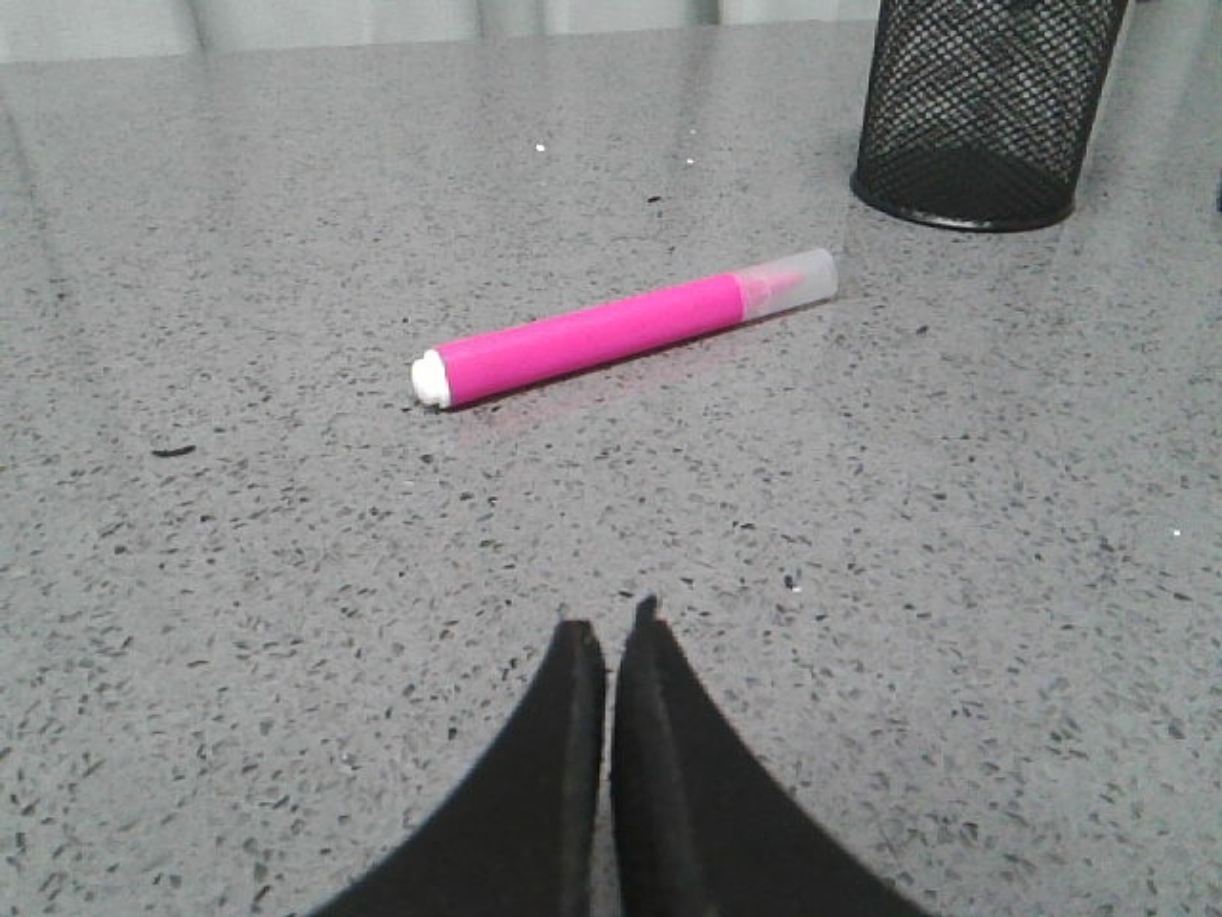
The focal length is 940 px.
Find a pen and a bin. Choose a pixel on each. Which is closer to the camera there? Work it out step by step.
Pen: at (625, 327), depth ≈ 25.5 cm
Bin: at (986, 106), depth ≈ 31.8 cm
Compare the depths: 25.5 < 31.8
Closer to the camera: pen
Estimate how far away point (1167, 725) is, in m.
0.160
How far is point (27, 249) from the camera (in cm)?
32.3
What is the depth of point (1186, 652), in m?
0.173
